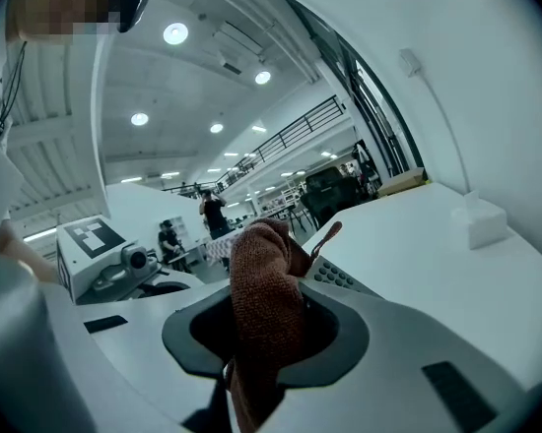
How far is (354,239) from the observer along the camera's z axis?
1.490ft

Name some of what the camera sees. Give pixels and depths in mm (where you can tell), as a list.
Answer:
- cloth (264, 279): 69 mm
- keys (340, 278)

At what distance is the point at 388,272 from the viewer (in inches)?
9.46

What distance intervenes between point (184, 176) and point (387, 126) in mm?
8174

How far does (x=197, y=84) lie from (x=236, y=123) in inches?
85.80

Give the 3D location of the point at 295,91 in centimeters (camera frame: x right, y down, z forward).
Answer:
(91.9, -456.0, 436.1)

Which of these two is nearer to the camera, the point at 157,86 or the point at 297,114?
the point at 157,86

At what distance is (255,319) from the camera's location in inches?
2.54

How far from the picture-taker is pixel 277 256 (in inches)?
3.25

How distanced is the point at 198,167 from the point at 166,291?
25.921ft

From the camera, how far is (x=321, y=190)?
4.181 feet

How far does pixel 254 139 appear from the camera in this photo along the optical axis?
5.76 meters

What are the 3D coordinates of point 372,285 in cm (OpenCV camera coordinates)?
(18.4, 12.9, 23.3)

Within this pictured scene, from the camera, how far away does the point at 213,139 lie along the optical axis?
5791mm

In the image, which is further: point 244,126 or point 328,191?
point 244,126

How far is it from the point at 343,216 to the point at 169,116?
20.167ft

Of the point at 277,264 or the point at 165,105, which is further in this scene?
the point at 165,105

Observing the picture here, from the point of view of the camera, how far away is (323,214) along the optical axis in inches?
58.76
